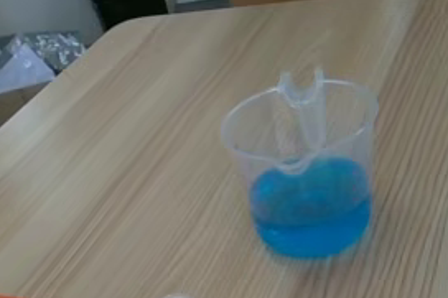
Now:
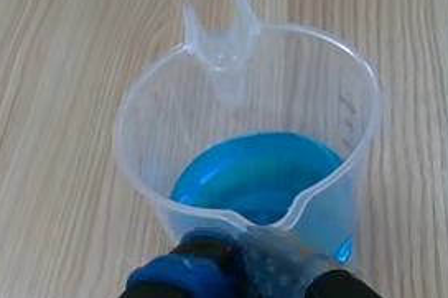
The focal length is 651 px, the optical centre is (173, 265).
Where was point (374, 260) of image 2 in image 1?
[381, 242]
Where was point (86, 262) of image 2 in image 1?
[194, 227]
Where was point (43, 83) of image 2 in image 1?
[197, 131]
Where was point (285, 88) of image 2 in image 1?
[336, 123]
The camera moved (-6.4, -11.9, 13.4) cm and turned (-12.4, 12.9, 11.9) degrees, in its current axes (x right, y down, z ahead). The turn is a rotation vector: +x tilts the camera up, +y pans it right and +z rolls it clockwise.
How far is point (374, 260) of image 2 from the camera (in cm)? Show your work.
Same point in image 1: (381, 242)
Lens distortion: small
Corrected for the turn = (381, 242) rotated by (12.4, -12.9, -11.9) degrees = (209, 75)
Disparity in y = 75 - 260 = -185 px
Pixels from centre = 75 - 265 = -190 px
Depth = (focal length × move down - pixels from centre × move ahead) / disparity = (651 × (-11.9) - (-190) × 13.4) / (-185) = (-7746.9 - (-2546)) / (-185) = -5200.9 / (-185) = 28.1 cm
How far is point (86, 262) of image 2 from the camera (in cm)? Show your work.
Same point in image 1: (194, 227)
Lens distortion: small
Corrected for the turn = (194, 227) rotated by (12.4, -12.9, -11.9) degrees = (20, 92)
Disparity in y = 92 - 262 = -170 px
Pixels from centre = 92 - 265 = -173 px
Depth = (focal length × move down - pixels from centre × move ahead) / disparity = (651 × (-11.9) - (-173) × 13.4) / (-170) = (-7746.9 - (-2318.2)) / (-170) = -5428.7 / (-170) = 31.9 cm
